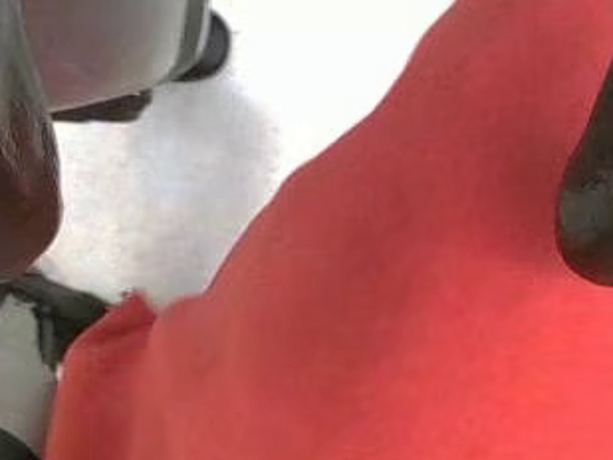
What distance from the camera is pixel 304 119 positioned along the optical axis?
0.66 metres

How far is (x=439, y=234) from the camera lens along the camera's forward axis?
0.398 ft

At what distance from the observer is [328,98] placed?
65.8cm

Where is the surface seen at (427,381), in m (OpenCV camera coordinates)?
(0.018, 0.022, 0.115)

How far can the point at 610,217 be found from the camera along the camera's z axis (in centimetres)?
9.1

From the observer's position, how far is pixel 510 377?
0.364 feet

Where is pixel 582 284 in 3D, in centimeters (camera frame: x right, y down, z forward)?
(3.8, 0.8, 11.1)

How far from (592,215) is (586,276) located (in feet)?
0.03

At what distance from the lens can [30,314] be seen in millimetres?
588

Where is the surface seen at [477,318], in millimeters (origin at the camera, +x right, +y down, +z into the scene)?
(24, 13, 115)

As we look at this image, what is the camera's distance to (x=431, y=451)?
0.368 feet

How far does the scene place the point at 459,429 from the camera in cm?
11.2

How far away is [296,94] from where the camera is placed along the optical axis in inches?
25.80

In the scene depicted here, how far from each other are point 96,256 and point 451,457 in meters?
0.58

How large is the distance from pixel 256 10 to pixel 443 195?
0.55 meters
